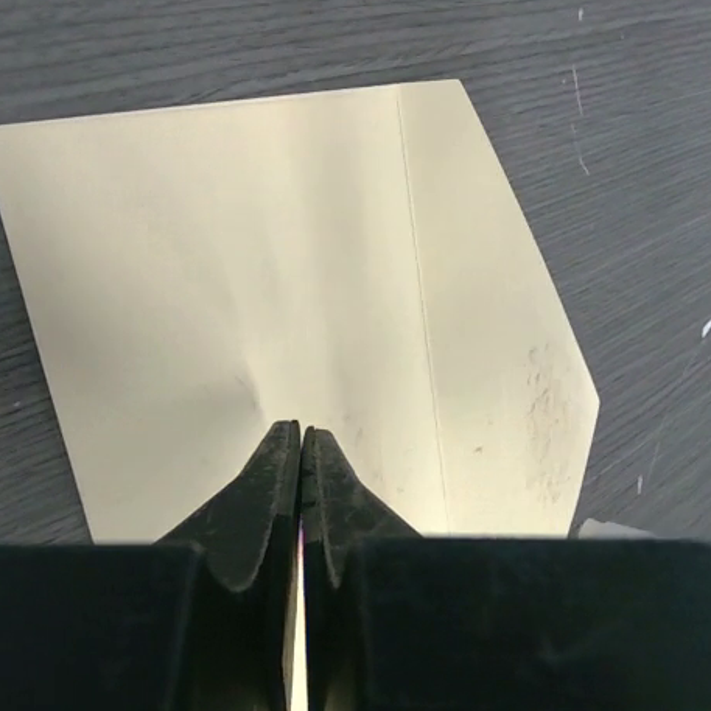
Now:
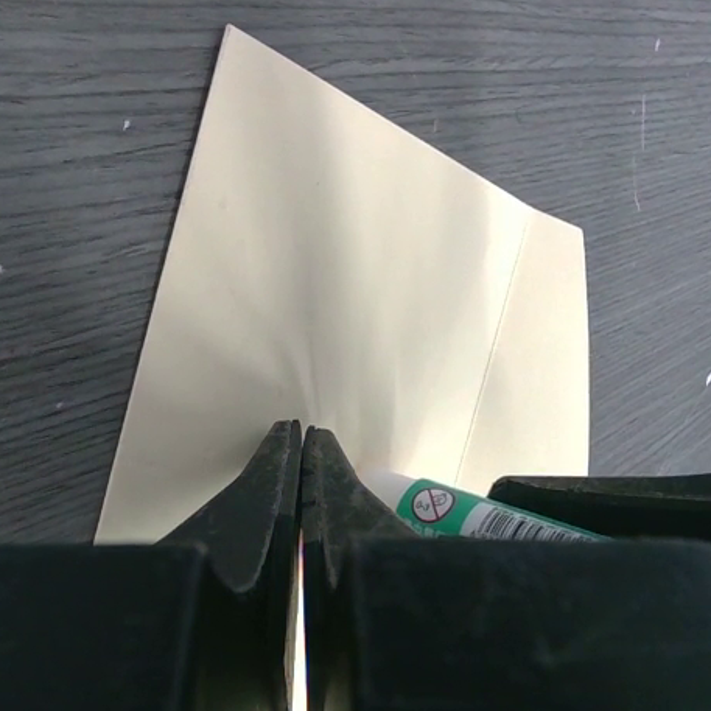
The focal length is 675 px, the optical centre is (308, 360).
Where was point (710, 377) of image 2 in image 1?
[706, 328]
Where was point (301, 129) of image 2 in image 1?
[208, 147]
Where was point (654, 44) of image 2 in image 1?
[576, 14]
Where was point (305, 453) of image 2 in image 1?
on the gripper
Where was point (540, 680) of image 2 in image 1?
on the gripper
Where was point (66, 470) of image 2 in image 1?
[30, 459]
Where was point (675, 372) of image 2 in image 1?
[662, 326]
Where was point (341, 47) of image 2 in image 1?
[236, 70]
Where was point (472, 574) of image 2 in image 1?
on the gripper
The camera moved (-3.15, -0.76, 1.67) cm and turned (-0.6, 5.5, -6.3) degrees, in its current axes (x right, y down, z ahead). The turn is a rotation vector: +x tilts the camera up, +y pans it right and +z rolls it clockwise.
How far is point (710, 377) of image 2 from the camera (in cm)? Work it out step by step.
Same point in image 1: (706, 328)
Lens distortion: small
Without the rotation = (706, 328) rotated by (0.6, -5.5, 6.3) degrees = (625, 361)
Shift in x = 625 - 710 = -85 px
Pixels from centre = 625 - 308 = 317 px
Depth = (focal length * move right - pixels from centre * move ahead) / shift = (675 * (-3.15) - 317 * 1.67) / (-85) = (-2126.25 - 529.39) / (-85) = -2655.64 / (-85) = 31.2 cm
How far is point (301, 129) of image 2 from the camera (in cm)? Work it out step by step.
Same point in image 1: (208, 147)
Lens distortion: small
Without the rotation = (208, 147) rotated by (0.6, -5.5, 6.3) degrees = (165, 122)
Shift in x = 165 - 301 = -136 px
Pixels from centre = 165 - 308 = -143 px
Depth = (focal length * move right - pixels from centre * move ahead) / shift = (675 * (-3.15) - (-143) * 1.67) / (-136) = (-2126.25 - (-238.81)) / (-136) = -1887.44 / (-136) = 13.9 cm
